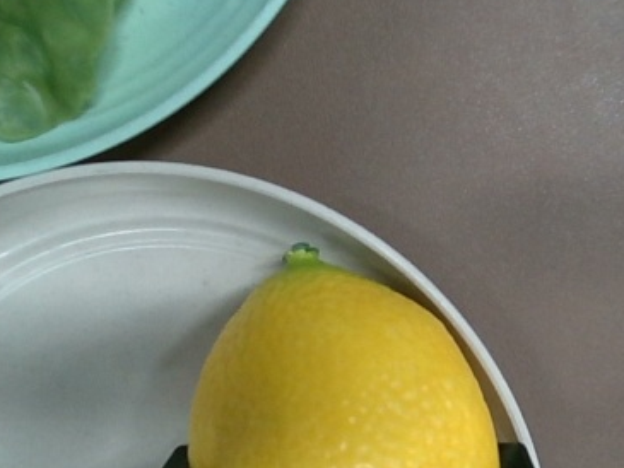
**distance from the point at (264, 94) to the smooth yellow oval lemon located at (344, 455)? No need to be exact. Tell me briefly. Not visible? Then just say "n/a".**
roughly 4 inches

